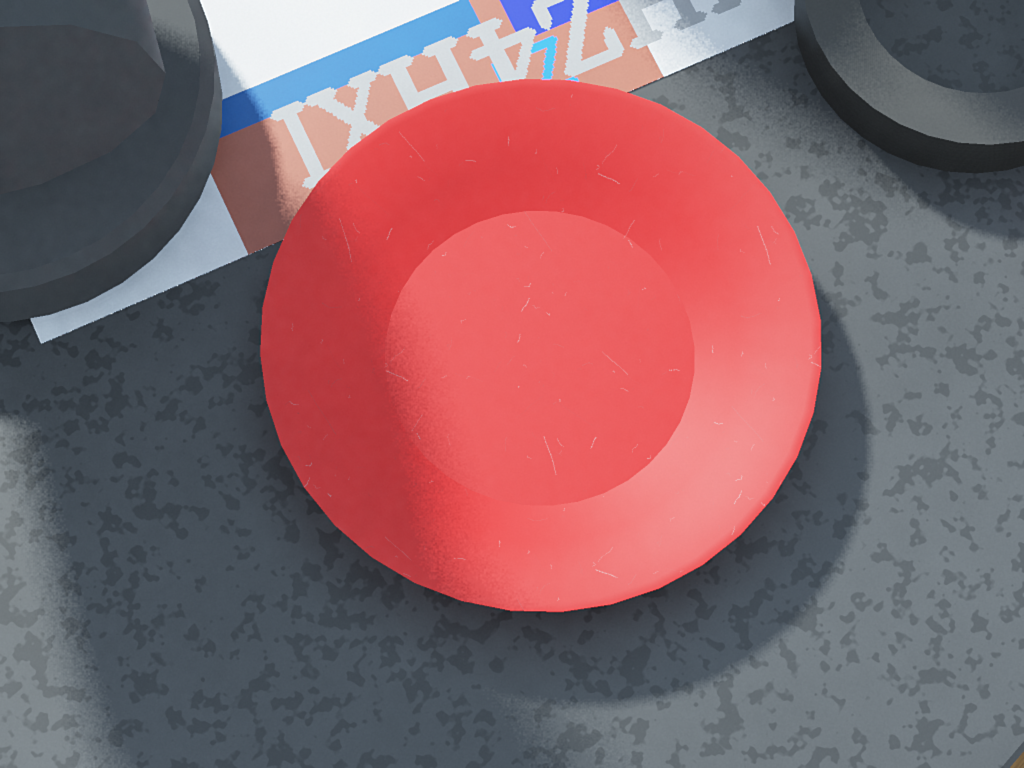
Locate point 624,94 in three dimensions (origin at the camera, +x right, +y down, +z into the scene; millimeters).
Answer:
(35, -90, 840)

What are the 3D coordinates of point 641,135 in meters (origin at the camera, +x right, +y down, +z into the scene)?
(0.040, -0.077, 0.841)

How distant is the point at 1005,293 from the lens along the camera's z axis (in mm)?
846

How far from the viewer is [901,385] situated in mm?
837

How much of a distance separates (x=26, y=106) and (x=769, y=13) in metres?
0.27

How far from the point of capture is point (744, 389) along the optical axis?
2.701 feet

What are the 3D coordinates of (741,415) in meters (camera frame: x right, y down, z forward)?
(0.070, 0.010, 0.820)

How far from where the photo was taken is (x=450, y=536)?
807 millimetres

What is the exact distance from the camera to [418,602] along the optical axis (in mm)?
814

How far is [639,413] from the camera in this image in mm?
829

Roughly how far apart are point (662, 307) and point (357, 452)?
106 mm

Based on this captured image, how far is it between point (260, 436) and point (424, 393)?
0.05 meters

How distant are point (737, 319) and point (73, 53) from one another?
23.5 centimetres

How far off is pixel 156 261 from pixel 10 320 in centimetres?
4.9

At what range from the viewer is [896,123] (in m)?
0.84

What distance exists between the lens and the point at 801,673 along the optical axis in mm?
809

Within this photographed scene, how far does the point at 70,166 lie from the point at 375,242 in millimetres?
111

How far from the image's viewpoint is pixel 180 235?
2.782 feet
